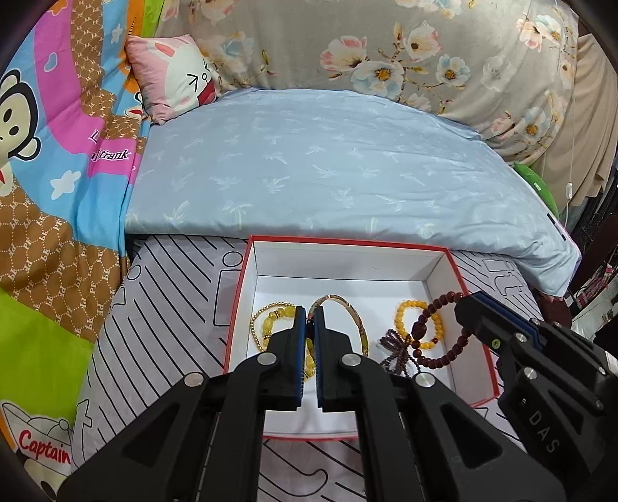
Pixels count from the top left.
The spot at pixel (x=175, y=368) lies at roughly 189 mm from the camera.
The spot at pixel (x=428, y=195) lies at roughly 391 mm from the camera.
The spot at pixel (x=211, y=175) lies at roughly 356 mm from the camera.
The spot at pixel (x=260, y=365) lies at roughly 74 mm from the camera.
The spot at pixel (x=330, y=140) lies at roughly 503 mm from the camera.
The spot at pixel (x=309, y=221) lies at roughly 302 mm from the camera.
